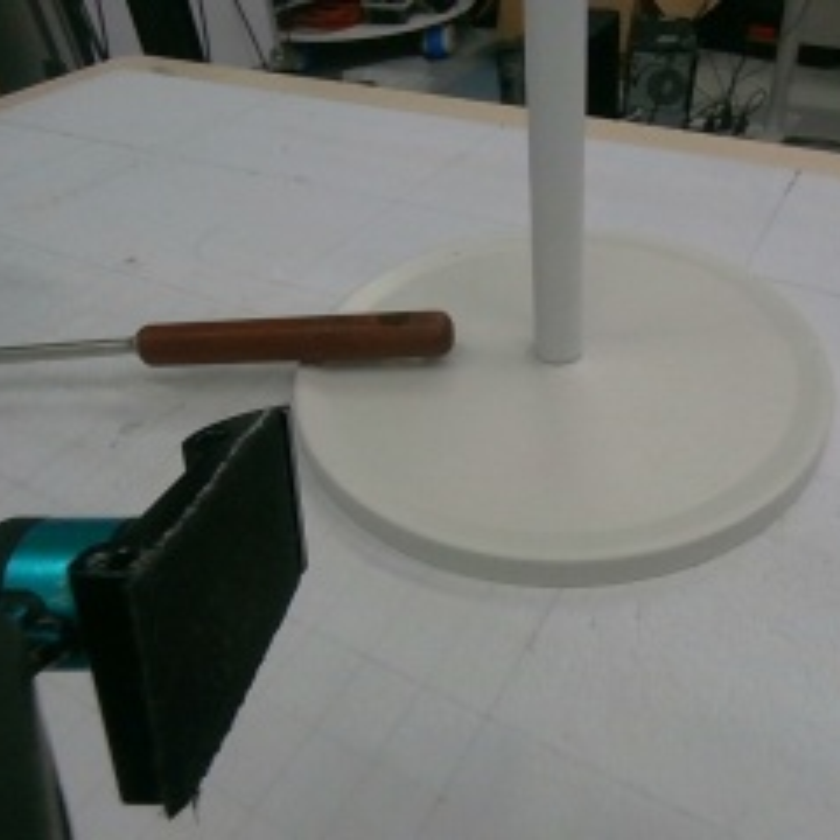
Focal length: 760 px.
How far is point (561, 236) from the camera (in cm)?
26.5
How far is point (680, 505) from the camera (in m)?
0.241
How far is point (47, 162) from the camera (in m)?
0.514
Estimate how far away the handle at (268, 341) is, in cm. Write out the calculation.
True span: about 12.5 cm
Opposite edges: (138, 348), (453, 332)
Apparent span = sqrt((453 - 138)^2 + (348 - 332)^2) = 315 px
Distance from the camera = focal length * true span / apparent span = 760 * 12.5 / 315 = 30.2 cm
